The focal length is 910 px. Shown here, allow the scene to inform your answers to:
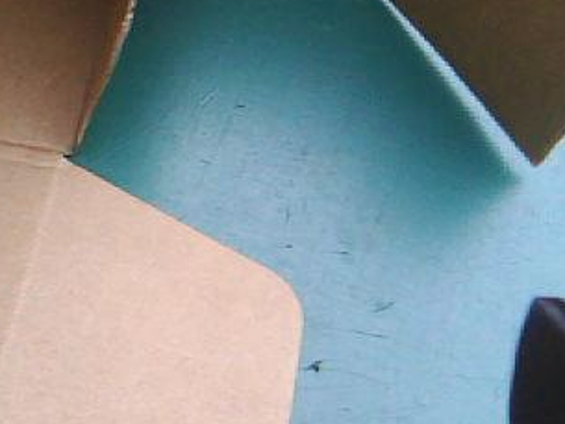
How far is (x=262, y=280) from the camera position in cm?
33.1

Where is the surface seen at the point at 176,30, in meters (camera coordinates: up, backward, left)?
(0.073, -0.360, 0.042)

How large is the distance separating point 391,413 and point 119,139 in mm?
137

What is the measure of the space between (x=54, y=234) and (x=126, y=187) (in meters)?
0.031

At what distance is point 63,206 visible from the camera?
328mm

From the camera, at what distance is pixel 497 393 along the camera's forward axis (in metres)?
0.331

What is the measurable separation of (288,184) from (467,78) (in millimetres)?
82

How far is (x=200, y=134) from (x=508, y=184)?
118 mm

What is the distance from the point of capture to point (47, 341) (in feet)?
1.017

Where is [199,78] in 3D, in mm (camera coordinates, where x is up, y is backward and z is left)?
(52, -355, 32)

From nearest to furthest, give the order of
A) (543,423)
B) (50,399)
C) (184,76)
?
(543,423), (50,399), (184,76)

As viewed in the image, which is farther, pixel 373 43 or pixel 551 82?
pixel 373 43

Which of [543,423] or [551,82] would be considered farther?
[551,82]

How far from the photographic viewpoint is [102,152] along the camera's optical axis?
33.7 centimetres

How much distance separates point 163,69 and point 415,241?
0.116 m

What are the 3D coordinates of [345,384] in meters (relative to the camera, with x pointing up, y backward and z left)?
(-0.058, -0.324, -0.021)

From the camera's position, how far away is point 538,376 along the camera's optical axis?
0.394 feet

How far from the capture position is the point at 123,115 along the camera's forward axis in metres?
0.344

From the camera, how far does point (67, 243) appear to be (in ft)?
1.060

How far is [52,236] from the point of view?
0.323 meters

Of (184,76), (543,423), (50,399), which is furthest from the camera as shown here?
(184,76)

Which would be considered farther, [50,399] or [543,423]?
[50,399]
